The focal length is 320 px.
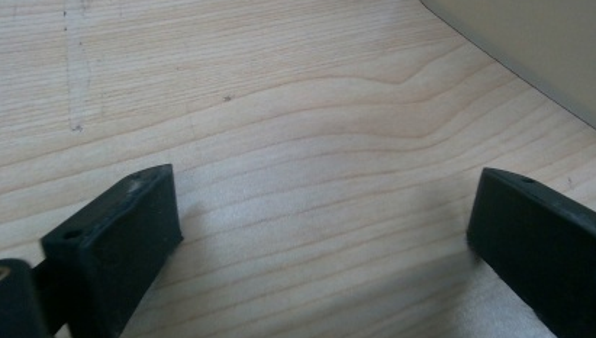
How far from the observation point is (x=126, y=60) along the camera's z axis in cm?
12.9

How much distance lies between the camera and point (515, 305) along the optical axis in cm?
9.0

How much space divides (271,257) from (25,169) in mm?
92

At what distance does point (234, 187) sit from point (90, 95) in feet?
0.234

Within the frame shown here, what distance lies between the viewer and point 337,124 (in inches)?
4.52

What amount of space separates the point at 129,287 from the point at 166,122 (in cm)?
6.6

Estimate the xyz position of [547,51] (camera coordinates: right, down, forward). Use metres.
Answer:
(0.090, -0.042, 0.114)

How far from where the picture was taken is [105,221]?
0.062 meters

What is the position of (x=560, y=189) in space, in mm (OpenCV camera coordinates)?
(87, 7, 105)

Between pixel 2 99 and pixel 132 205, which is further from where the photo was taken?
pixel 2 99

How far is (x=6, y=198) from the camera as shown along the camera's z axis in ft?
0.340

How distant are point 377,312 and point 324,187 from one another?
1.59 inches

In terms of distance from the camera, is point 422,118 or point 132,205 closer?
point 132,205

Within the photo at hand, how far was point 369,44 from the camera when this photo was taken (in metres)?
0.132

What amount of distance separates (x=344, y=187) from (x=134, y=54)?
0.103 m

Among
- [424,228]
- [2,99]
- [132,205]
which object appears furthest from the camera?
[2,99]

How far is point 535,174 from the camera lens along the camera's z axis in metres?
0.107

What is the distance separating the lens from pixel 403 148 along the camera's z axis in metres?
0.111

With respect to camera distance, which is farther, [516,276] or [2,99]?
[2,99]

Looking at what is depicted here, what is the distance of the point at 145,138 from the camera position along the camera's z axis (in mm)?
113

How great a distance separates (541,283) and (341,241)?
0.160 ft

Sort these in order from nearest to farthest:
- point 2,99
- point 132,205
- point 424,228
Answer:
point 132,205, point 424,228, point 2,99

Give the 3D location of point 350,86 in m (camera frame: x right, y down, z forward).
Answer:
(0.020, -0.032, 0.122)
